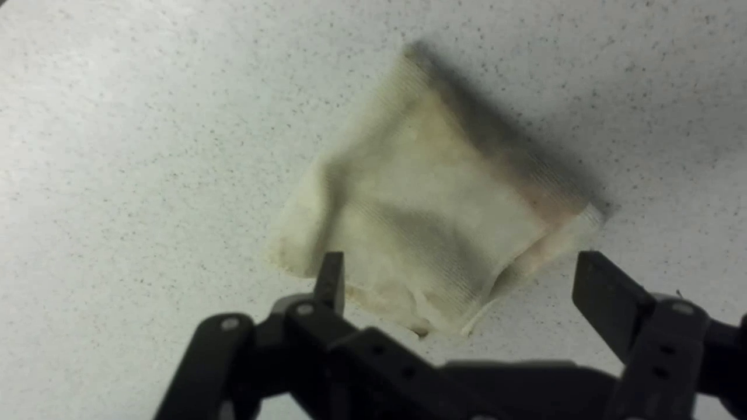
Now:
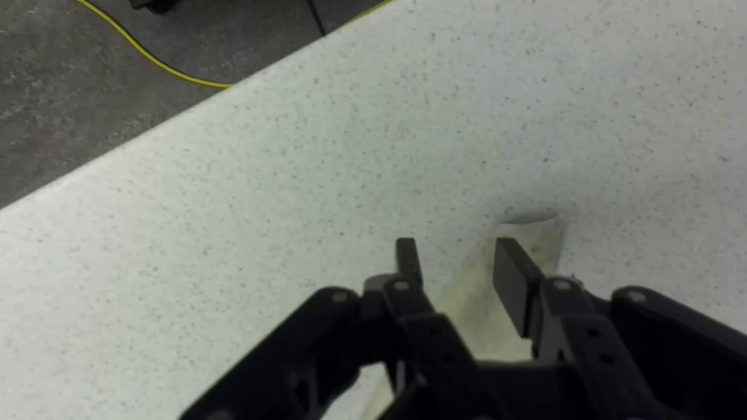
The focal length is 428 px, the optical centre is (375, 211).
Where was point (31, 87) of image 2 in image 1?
out of view
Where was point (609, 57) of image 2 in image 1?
out of view
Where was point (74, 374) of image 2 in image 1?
[271, 71]
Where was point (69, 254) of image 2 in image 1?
out of view
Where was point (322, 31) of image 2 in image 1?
out of view
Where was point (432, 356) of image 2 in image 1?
on the gripper
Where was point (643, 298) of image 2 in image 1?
on the gripper
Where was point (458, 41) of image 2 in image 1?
out of view
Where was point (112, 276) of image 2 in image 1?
out of view
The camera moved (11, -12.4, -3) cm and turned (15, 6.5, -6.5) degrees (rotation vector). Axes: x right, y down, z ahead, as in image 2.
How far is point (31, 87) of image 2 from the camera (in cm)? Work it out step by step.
In image 1: out of view, so can't triangulate
Estimated depth ≈ 110.9 cm
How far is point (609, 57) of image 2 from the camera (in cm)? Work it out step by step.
In image 1: out of view, so can't triangulate
Estimated depth ≈ 22.8 cm
